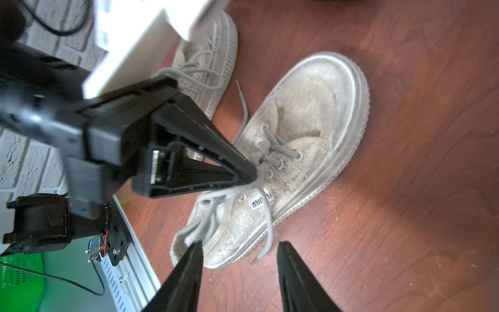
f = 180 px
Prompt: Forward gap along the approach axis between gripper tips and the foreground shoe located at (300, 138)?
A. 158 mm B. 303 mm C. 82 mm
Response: C

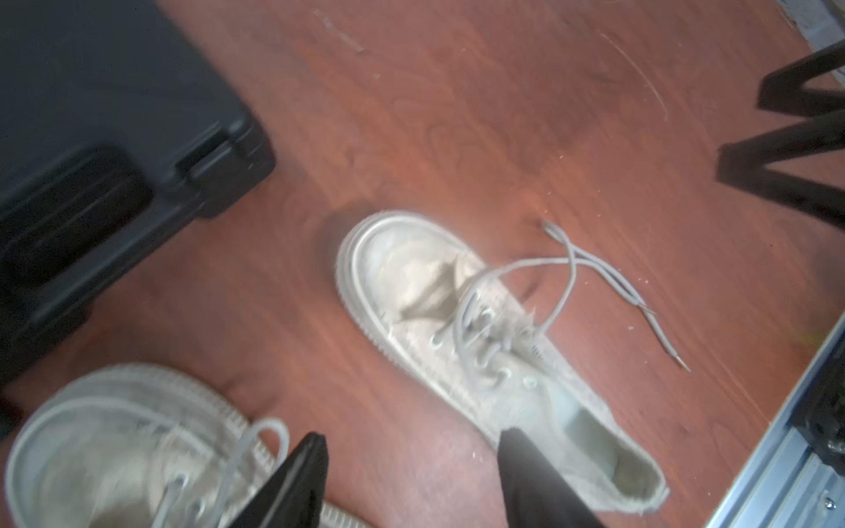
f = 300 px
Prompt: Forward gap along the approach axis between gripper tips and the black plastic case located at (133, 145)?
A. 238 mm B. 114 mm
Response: B

